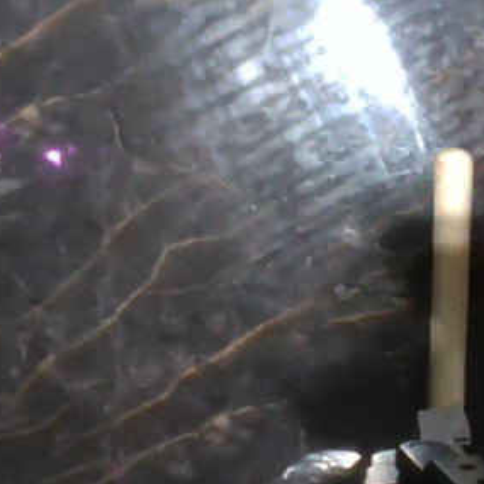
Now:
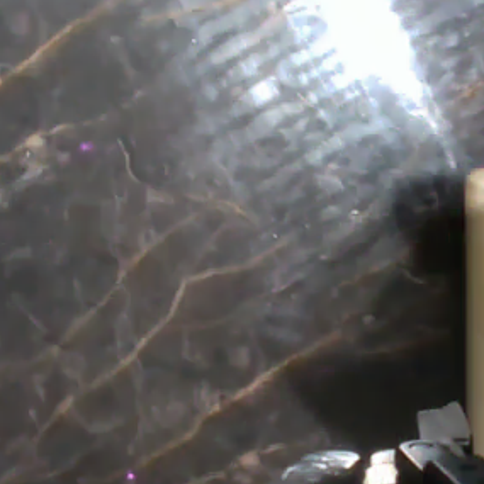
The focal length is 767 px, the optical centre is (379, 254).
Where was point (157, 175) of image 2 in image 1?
[143, 147]
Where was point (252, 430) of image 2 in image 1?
[224, 392]
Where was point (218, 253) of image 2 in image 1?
[199, 223]
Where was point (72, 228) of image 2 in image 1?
[61, 194]
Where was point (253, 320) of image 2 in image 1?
[231, 287]
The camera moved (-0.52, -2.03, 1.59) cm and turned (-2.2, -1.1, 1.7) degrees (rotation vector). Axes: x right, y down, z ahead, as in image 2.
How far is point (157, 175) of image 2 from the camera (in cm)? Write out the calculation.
Match in image 1: (143, 147)
Lens distortion: small
Corrected for the turn = (143, 147) rotated by (2.2, 1.1, -1.7) degrees = (154, 124)
Parallax in y = 124 - 175 = -51 px
Pixels from centre = 124 - 254 = -130 px
Depth = (focal length × move down - pixels from centre × move ahead) / parallax = (767 × (-2.03) - (-130) × 1.59) / (-51) = (-1557.01 - (-206.7)) / (-51) = -1350.31 / (-51) = 26.5 cm
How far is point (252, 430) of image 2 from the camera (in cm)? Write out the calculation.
Match in image 1: (224, 392)
Lens distortion: small
Corrected for the turn = (224, 392) rotated by (2.2, 1.1, -1.7) degrees = (244, 366)
Parallax in y = 366 - 430 = -64 px
Pixels from centre = 366 - 254 = 112 px
Depth = (focal length × move down - pixels from centre × move ahead) / parallax = (767 × (-2.03) - 112 × 1.59) / (-64) = (-1557.01 - 178.08) / (-64) = -1735.09 / (-64) = 27.1 cm
